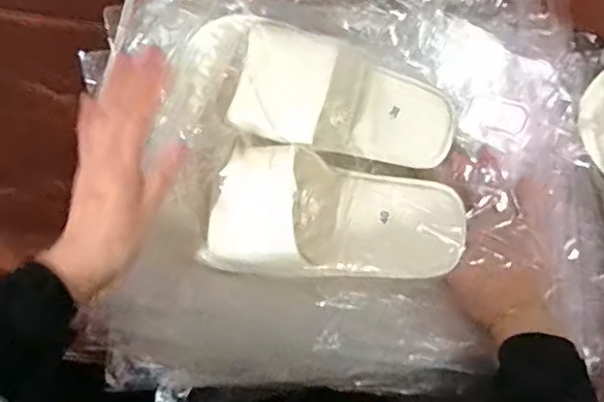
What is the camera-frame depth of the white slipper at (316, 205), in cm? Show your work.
Opposite edges: (209, 210), (465, 239)
Physical span across the view ≈ 21.1 cm
Span in the image = √((465 - 209)² + (239 - 210)²) = 258 px
Focal length ≈ 610 px
Depth = focal length × physical span / span in the image = 610 × 21.1 / 258 = 49.9 cm
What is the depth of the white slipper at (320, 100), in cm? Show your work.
Opposite edges: (193, 63), (454, 125)
Physical span across the view ≈ 22.7 cm
Span in the image = √((454 - 193)² + (125 - 63)²) = 268 px
Depth = focal length × physical span / span in the image = 610 × 22.7 / 268 = 51.7 cm
